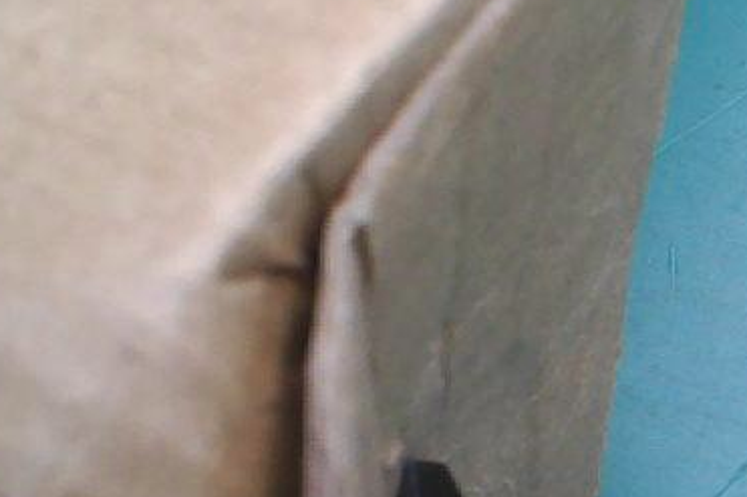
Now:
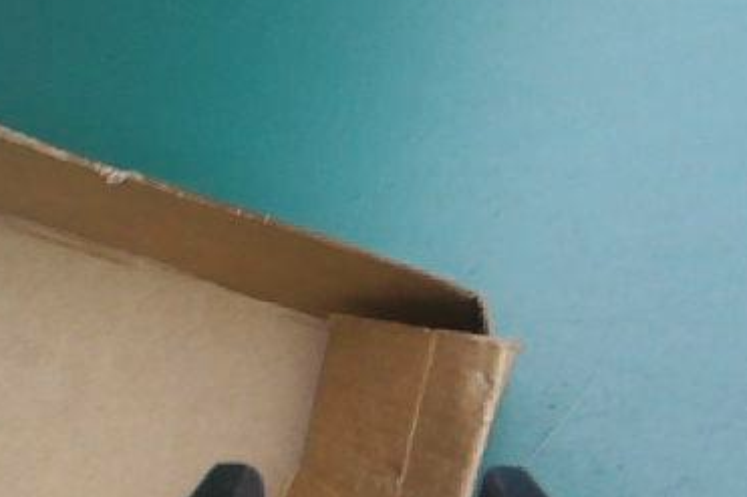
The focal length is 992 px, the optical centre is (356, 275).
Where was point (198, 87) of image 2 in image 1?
out of view
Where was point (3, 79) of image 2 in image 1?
out of view
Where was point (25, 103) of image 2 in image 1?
out of view
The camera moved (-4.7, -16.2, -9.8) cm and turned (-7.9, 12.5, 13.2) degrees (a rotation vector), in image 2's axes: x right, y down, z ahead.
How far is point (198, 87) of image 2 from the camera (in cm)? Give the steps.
Match in image 1: out of view, so can't triangulate
Depth by eye ≈ 39.9 cm
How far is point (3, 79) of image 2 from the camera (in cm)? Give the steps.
Match in image 1: out of view, so can't triangulate
Depth by eye ≈ 40.4 cm
